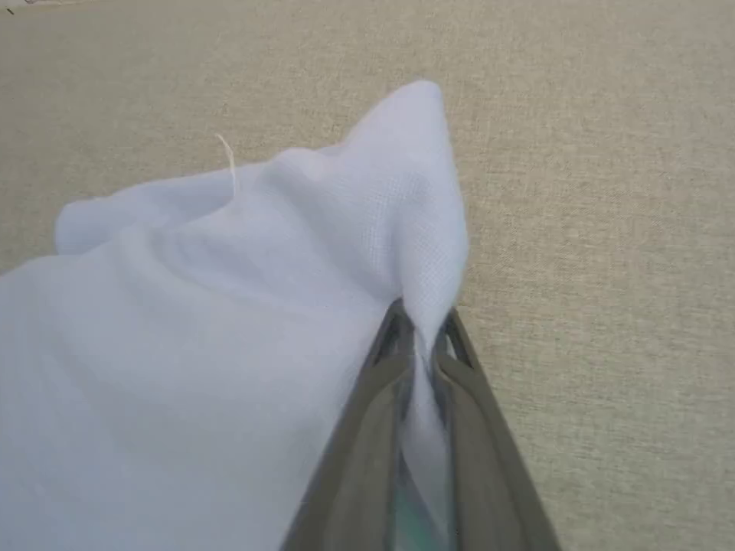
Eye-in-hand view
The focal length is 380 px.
direct distance the spot at pixel (1, 248)–the spot at pixel (281, 102) (cm) = 19.1
straight-line distance the spot at pixel (695, 232) to the spot at pixel (514, 150) (cm) = 9.5
camera range to the spot at pixel (1, 248) (cm) = 24.4
the spot at pixel (615, 92) distance from viewpoint (cm) = 20.0
